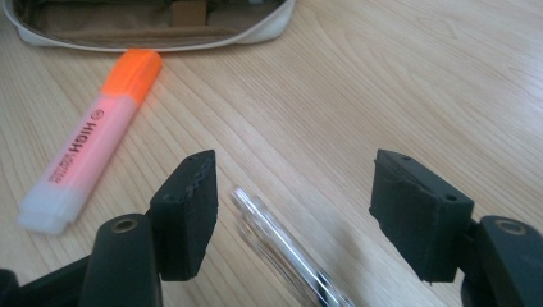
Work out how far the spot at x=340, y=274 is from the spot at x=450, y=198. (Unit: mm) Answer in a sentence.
The spot at x=450, y=198 lies at a distance from the spot at x=340, y=274 of about 68 mm.
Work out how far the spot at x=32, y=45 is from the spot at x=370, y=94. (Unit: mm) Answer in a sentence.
The spot at x=370, y=94 lies at a distance from the spot at x=32, y=45 of about 250 mm.
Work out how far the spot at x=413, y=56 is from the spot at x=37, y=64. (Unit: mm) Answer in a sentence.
The spot at x=37, y=64 lies at a distance from the spot at x=413, y=56 of about 263 mm.
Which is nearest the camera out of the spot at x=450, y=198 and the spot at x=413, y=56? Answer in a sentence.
In this photo, of the spot at x=450, y=198 and the spot at x=413, y=56, the one closer to the camera is the spot at x=450, y=198.
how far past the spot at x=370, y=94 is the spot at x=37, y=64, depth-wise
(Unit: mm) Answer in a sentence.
Along the viewing axis, the spot at x=37, y=64 lies beyond the spot at x=370, y=94 by 29 mm.
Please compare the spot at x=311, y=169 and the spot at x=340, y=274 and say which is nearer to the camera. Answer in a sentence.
Between the spot at x=311, y=169 and the spot at x=340, y=274, the one closer to the camera is the spot at x=340, y=274.
